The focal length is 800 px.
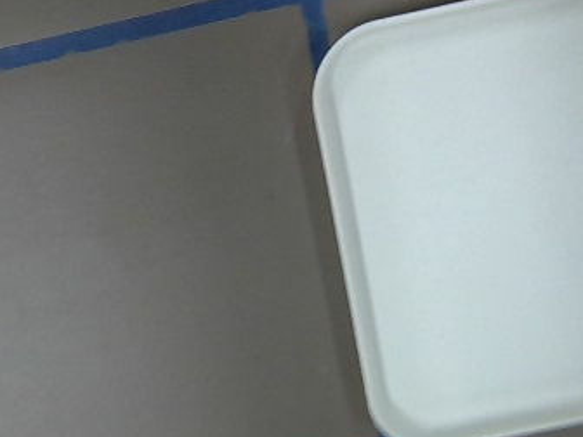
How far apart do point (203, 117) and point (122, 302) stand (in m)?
0.105

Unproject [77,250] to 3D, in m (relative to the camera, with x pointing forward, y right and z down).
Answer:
(0.403, -0.108, 0.016)

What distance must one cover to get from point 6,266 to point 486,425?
267 millimetres

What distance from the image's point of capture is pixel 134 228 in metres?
0.402

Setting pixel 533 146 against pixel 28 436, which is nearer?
pixel 533 146

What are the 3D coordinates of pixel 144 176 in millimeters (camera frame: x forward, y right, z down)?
(396, -72, -21)

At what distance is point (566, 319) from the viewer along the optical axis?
1.382 ft

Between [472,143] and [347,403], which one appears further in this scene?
[347,403]

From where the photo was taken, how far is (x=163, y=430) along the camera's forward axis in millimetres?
428

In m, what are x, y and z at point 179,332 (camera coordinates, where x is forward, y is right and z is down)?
(0.416, -0.059, 0.059)

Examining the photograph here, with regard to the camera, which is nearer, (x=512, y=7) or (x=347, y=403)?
(x=512, y=7)

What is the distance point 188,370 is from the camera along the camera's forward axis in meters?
0.421

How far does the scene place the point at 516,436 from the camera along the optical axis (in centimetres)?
43.6

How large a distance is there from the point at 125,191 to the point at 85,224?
27 millimetres

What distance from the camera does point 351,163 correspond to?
0.397 metres

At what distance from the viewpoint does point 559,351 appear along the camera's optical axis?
0.425 m

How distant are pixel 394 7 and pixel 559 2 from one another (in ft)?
0.253

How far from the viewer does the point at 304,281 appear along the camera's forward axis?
412mm

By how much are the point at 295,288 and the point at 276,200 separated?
4.8 cm

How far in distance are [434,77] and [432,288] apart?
0.350ft

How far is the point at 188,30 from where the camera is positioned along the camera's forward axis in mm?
381
